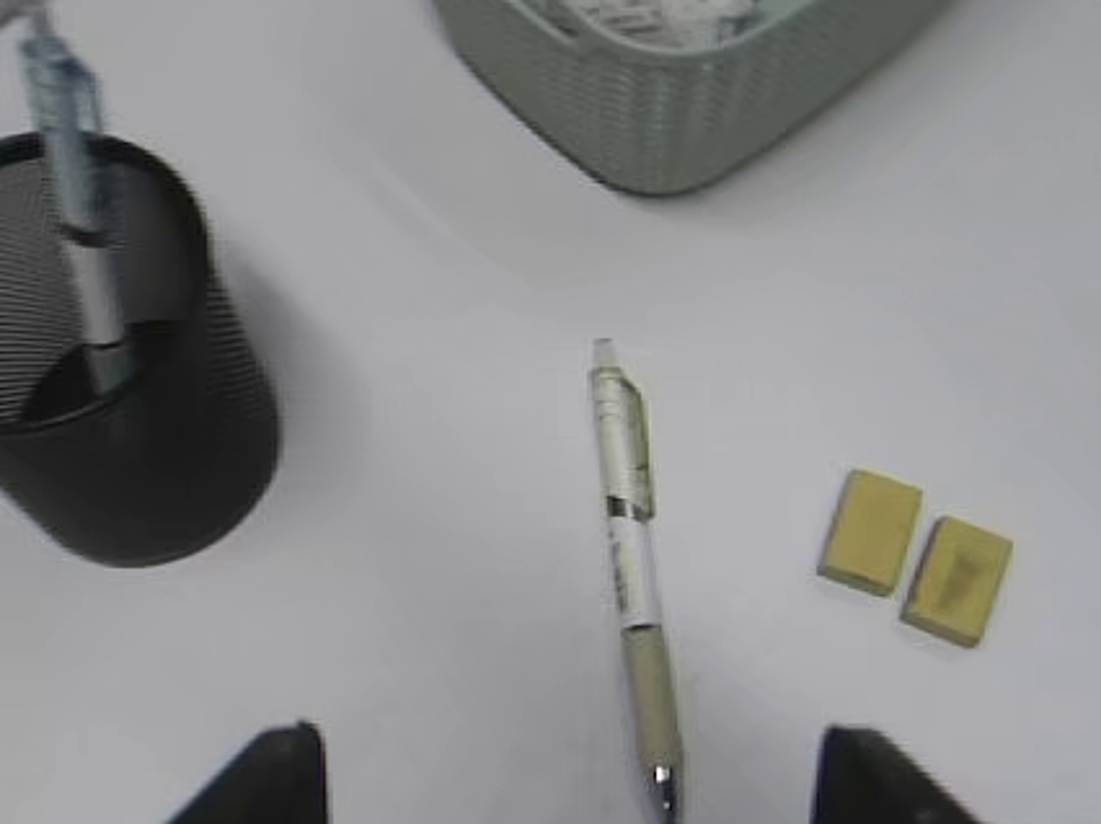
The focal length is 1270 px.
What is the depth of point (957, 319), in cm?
40.3
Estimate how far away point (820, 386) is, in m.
0.395
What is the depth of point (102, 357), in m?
0.335
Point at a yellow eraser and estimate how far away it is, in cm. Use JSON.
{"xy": [965, 561], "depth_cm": 36.0}
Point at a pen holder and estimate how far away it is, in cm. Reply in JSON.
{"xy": [133, 473], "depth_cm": 32.4}
